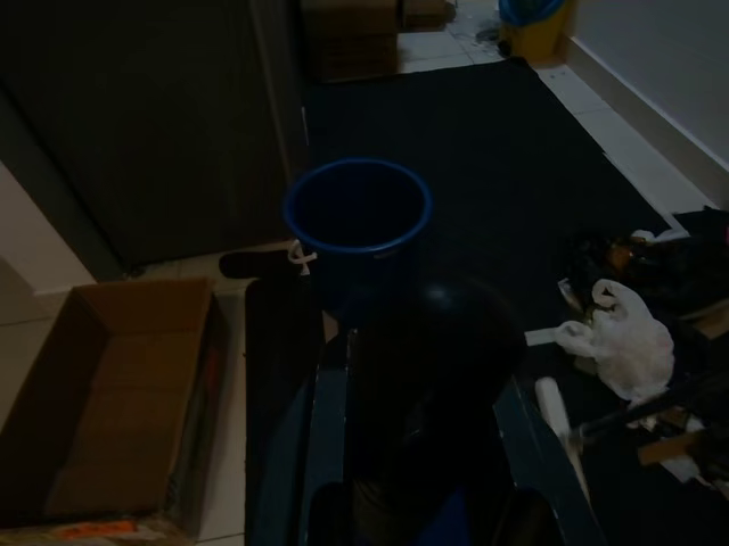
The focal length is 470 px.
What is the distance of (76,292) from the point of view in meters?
0.886

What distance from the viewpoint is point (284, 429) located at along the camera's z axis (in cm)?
7.3

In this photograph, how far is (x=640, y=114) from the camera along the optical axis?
4.595ft

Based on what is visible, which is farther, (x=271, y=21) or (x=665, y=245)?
(x=665, y=245)

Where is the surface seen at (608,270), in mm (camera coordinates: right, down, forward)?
(514, -5, 964)

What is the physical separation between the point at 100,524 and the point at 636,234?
1.191m

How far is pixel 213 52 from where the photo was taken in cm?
80.8

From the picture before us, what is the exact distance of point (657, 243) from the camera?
1018 mm

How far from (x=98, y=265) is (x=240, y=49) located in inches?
22.17

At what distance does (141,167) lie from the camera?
0.935 meters

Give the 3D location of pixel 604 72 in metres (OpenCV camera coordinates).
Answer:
(0.806, -0.673, 1.539)

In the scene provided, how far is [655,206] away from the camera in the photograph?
119.7 cm

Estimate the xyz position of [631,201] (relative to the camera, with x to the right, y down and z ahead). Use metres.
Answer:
(0.709, -0.187, 1.215)

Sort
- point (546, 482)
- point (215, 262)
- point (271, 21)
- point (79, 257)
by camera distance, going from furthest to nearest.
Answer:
point (215, 262) → point (79, 257) → point (271, 21) → point (546, 482)

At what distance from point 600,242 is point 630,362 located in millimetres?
286

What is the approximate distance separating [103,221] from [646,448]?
1.147 metres

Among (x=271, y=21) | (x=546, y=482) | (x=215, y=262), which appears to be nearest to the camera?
(x=546, y=482)

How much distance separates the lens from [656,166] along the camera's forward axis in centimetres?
131.1

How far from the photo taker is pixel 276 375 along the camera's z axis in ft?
3.024

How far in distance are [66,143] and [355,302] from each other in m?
0.623

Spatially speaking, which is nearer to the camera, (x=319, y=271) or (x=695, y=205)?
(x=319, y=271)

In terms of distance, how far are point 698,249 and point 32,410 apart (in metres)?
1.284

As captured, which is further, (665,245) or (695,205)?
(695,205)
